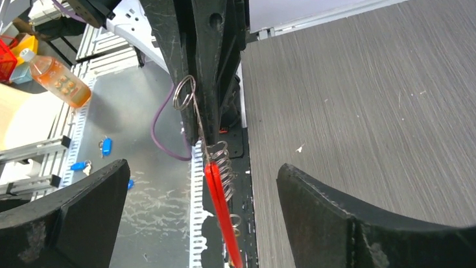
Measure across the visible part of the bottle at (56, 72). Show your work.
Real size ≈ 7.7 cm
Edge pixels: (45, 87), (63, 64)
Size in the image = √((63 − 45)² + (87 − 64)²) = 29 px
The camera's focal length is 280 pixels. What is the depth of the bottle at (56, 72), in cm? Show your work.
Depth = focal length × real size / size in the image = 280 × 7.7 / 29 = 74.3 cm
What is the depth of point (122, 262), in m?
0.564
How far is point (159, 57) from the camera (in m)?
0.486
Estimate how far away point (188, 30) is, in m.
0.170
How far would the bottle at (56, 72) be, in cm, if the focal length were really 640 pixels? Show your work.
Depth = focal length × real size / size in the image = 640 × 7.7 / 29 = 169.9 cm
